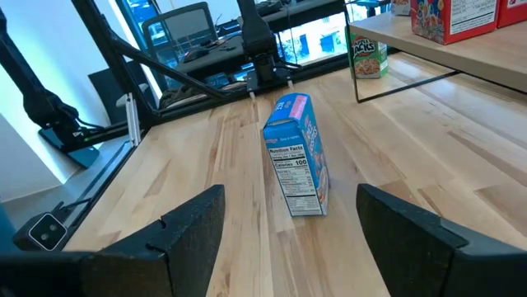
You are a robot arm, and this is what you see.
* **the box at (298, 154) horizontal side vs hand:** right
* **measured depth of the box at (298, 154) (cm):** 26.5
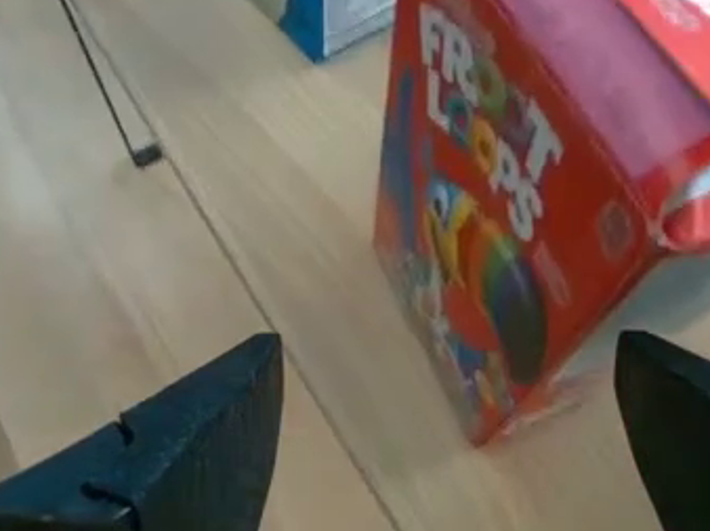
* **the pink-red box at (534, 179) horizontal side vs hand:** right
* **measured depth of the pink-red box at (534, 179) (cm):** 11.0
